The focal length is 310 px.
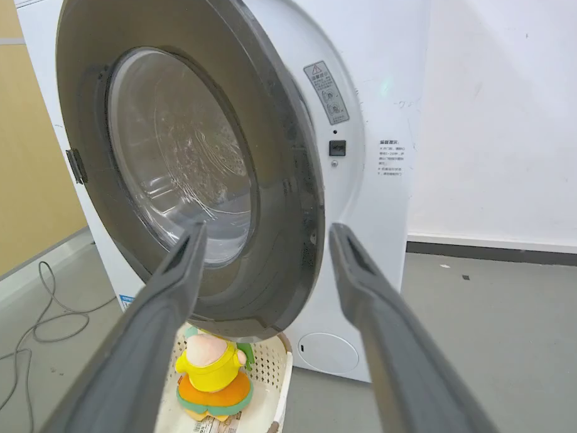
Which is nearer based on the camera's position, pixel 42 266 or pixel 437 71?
pixel 437 71

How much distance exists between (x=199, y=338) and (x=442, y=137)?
76.2 centimetres

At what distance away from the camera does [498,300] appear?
812 mm

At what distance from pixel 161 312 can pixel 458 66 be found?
2.932 ft

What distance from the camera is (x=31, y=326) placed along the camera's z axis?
0.80m

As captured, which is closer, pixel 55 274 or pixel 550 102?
pixel 550 102

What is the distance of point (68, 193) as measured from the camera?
1089mm

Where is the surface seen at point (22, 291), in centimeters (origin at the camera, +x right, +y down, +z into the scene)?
(-90.1, 25.4, 94.8)

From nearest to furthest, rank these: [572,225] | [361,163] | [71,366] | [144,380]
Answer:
[144,380] < [361,163] < [71,366] < [572,225]

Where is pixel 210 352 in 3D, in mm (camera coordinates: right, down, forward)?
(-140, 242, 536)

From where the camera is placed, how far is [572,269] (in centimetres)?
89.5

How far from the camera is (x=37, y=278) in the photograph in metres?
1.00

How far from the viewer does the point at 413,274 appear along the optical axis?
3.021 ft

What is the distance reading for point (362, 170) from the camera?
16.47 inches

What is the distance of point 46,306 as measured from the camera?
878mm

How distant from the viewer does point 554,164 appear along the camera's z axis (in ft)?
2.59

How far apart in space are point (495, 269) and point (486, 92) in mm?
492

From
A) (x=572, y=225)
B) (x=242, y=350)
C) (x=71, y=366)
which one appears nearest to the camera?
(x=242, y=350)

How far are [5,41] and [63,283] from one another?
2.587 feet

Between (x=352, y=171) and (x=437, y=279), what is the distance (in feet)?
2.02

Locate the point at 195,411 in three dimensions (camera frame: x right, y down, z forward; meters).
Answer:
(-0.171, 0.360, 0.547)

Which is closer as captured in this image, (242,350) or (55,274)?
(242,350)

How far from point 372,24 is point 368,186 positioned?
0.19m
